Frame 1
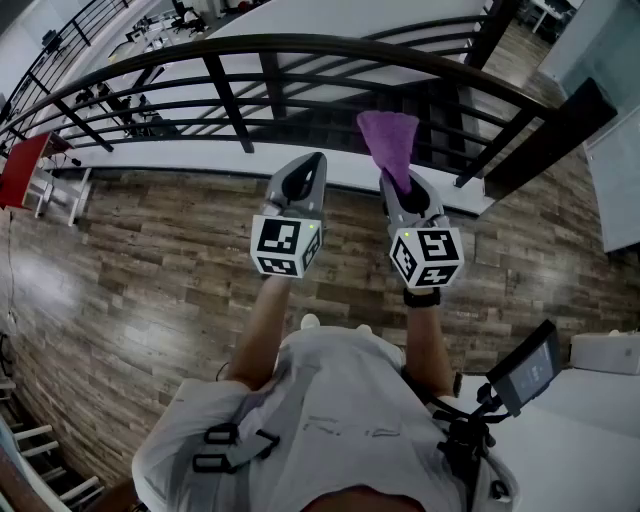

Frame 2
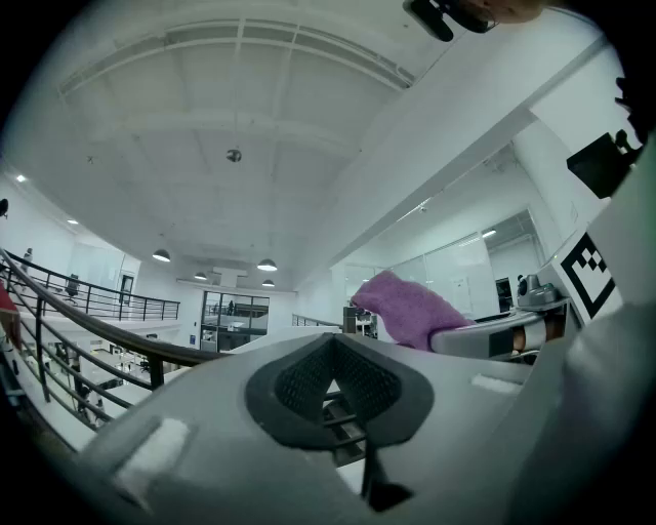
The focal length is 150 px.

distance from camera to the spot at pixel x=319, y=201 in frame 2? 11.3 feet
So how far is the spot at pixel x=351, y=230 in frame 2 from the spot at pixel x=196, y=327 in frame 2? 26.6 feet
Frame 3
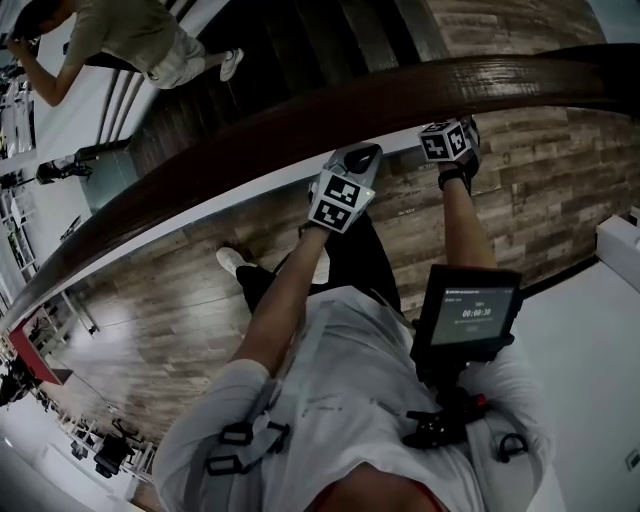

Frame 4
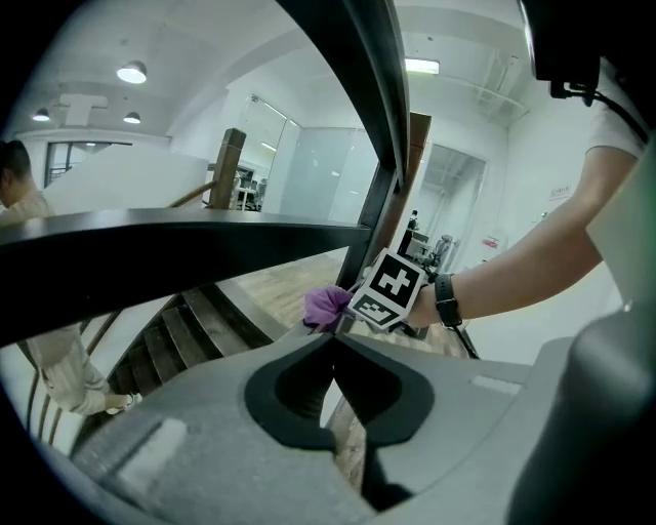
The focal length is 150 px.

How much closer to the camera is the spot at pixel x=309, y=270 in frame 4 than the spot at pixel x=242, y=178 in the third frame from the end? 2.5 feet
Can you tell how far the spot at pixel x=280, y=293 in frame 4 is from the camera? 4.2 feet
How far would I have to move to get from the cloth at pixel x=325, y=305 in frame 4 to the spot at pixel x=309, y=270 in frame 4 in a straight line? 5.4 feet
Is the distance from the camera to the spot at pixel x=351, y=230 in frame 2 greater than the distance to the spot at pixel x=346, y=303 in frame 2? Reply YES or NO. NO
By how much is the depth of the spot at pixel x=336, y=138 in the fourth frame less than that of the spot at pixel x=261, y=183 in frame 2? 1.7 feet
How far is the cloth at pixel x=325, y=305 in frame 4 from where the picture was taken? 1.1 feet
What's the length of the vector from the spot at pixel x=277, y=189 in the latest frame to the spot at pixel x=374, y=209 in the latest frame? 10.2 feet
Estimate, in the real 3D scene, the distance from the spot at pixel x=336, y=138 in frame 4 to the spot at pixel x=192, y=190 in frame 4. 8.0 feet
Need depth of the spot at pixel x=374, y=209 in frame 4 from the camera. 1.1 feet
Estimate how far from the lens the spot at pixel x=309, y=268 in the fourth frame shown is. 6.6 feet
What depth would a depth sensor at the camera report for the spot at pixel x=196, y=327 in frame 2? 18.0 feet
